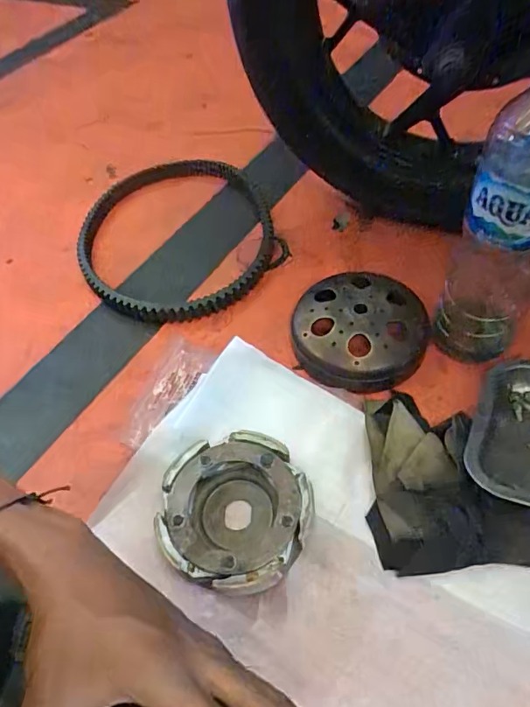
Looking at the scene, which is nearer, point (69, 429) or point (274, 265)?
point (69, 429)

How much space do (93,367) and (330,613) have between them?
389 millimetres

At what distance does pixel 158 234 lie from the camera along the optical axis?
2.884 ft

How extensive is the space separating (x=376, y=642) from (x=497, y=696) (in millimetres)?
92

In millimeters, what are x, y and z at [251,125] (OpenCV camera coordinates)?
(-26, -440, 945)

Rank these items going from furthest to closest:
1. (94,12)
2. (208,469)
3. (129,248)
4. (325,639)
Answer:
(94,12) > (129,248) > (208,469) > (325,639)

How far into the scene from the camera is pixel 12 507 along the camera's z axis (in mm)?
280

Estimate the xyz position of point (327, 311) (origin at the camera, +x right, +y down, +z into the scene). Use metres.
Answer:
(0.072, -0.048, 0.563)

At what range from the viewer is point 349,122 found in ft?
2.115

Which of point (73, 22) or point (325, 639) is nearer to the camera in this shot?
point (325, 639)

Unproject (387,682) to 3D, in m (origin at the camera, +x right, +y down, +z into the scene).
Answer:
(0.096, 0.257, 0.383)

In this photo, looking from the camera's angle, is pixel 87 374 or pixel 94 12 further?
pixel 94 12

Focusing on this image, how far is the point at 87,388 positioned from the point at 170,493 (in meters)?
0.208

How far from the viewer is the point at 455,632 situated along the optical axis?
15.57 inches

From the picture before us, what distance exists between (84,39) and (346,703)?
1529 millimetres

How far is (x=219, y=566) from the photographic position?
41.9 centimetres

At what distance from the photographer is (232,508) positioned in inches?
18.88

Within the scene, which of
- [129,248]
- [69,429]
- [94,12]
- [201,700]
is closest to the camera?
[201,700]

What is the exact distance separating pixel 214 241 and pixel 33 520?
53.1 cm

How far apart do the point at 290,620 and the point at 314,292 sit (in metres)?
0.356

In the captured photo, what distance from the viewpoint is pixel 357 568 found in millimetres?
431

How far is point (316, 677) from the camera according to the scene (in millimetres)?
390

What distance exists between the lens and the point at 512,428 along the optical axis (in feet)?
1.461
